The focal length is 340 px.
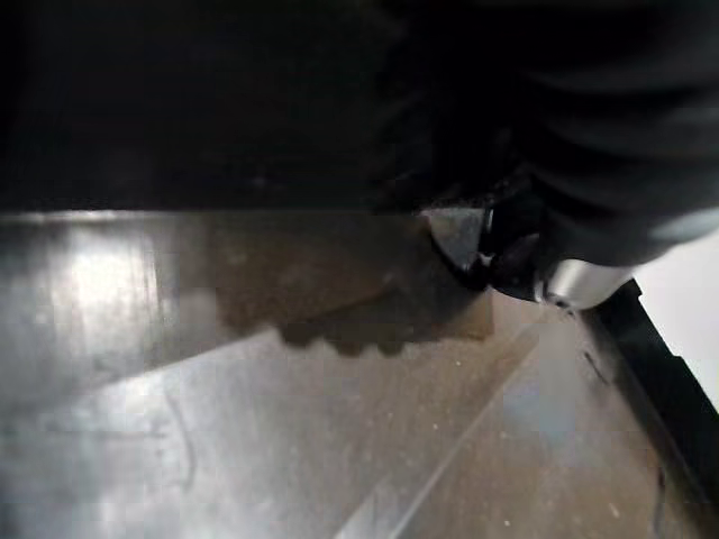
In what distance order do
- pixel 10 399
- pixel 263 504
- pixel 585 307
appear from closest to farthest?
pixel 10 399, pixel 263 504, pixel 585 307

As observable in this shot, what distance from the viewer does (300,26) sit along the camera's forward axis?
3.36 inches

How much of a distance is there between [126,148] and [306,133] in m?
0.05

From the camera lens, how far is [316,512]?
120 mm

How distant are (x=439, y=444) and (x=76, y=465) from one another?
5.63 inches

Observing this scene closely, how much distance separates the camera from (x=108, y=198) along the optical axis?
88mm

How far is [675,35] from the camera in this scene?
0.217ft

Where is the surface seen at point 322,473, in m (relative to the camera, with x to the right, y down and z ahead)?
(-0.016, 0.069, 0.122)

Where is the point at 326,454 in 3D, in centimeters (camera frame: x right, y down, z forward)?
(-1.6, 6.4, 12.5)

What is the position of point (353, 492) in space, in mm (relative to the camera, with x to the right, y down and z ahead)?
(-6, 80, 128)

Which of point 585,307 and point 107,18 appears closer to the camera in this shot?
point 107,18

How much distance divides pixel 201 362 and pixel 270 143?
0.07 m

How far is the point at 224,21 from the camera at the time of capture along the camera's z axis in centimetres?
7.5

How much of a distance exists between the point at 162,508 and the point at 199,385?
0.03 metres

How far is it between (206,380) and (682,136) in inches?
5.84

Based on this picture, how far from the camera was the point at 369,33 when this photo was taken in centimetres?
9.4

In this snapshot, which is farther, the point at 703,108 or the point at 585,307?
the point at 585,307

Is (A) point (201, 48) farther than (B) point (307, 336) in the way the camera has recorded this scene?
No

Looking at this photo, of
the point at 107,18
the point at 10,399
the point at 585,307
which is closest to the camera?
the point at 107,18

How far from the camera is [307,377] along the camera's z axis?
0.13 m

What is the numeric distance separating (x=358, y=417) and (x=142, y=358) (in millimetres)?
82

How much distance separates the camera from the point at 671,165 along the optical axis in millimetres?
88

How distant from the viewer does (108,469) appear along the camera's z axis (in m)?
0.09
